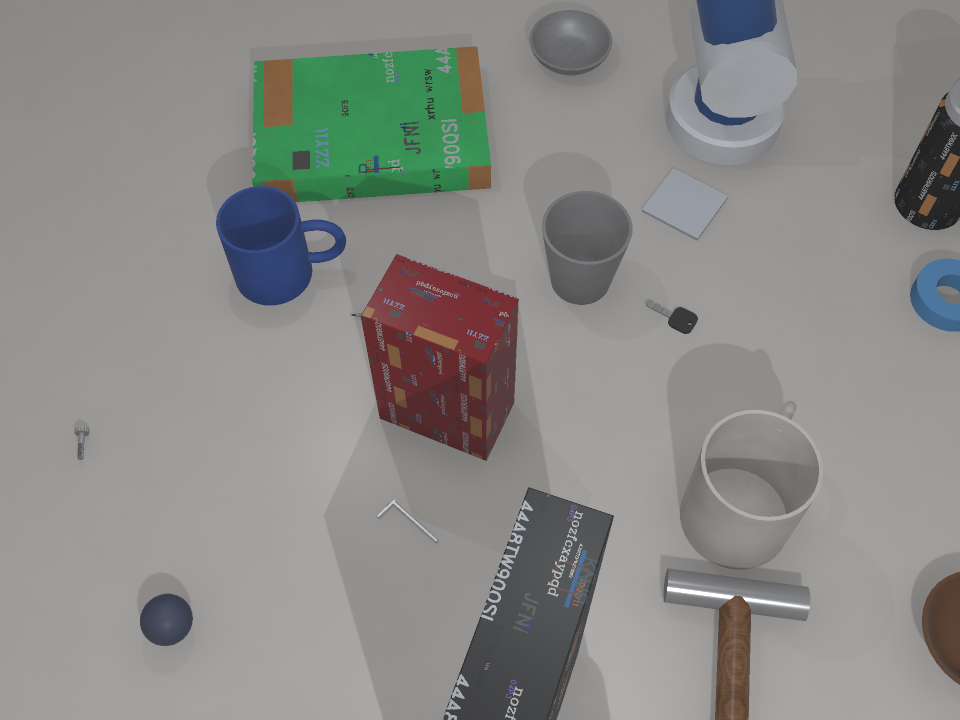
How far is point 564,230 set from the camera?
103.1cm

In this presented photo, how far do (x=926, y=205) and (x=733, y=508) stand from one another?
40.7 centimetres

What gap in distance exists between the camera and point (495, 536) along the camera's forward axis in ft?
3.06

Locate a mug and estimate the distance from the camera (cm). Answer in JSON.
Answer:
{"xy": [264, 229], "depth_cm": 105.7}

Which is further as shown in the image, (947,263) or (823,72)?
(823,72)

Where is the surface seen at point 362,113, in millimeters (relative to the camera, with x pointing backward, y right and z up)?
(-1112, -116, 242)

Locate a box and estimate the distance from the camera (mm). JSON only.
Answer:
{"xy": [442, 355], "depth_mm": 835}

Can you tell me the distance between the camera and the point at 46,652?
887mm

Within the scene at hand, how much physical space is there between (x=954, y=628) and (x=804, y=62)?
0.60 meters

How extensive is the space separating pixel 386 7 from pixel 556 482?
0.58m

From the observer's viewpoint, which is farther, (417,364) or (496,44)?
(496,44)

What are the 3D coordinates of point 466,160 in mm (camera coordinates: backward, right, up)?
(-1082, -13, 191)

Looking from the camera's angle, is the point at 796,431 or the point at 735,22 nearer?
the point at 796,431

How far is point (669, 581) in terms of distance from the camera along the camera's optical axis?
885 mm

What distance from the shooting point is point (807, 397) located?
994 millimetres

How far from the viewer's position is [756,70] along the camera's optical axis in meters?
1.02

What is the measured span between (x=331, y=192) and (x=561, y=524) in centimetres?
56.2

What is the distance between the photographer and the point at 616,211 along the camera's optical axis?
1001 millimetres

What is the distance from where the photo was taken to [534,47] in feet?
3.86
